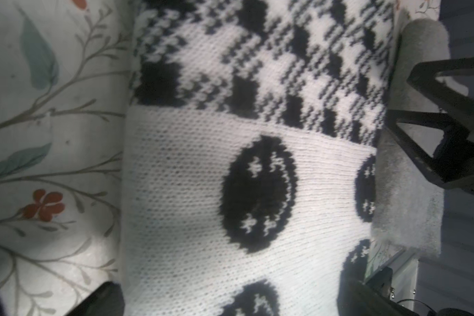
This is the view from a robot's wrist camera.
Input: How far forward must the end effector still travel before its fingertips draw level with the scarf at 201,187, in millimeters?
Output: 28mm
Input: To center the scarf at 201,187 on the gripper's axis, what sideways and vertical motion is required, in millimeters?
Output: left 12mm; up 29mm
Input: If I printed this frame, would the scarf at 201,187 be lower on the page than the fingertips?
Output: no
